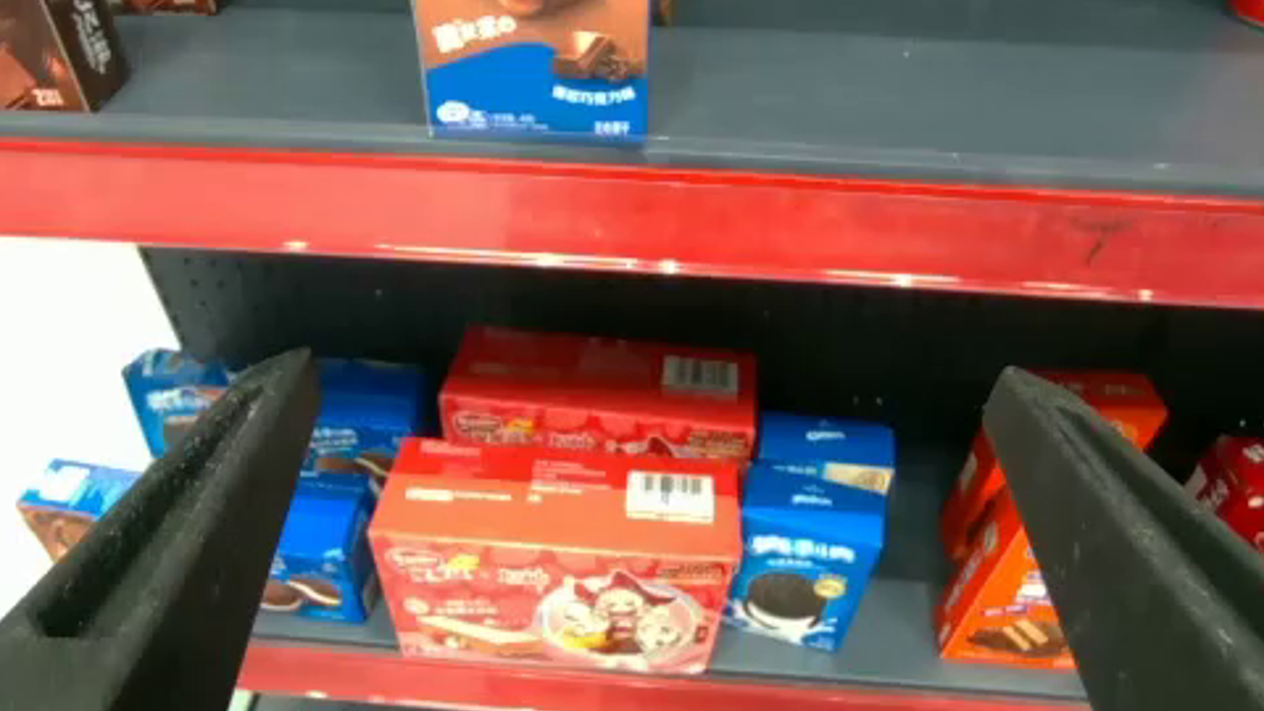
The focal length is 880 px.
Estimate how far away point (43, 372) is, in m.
0.784
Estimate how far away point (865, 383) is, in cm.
77.3
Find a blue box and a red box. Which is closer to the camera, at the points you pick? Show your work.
Blue box: pixel (530, 48), depth ≈ 31.8 cm
Red box: pixel (562, 572), depth ≈ 55.8 cm
Depths: 31.8 < 55.8
Answer: blue box
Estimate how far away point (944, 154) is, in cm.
33.4
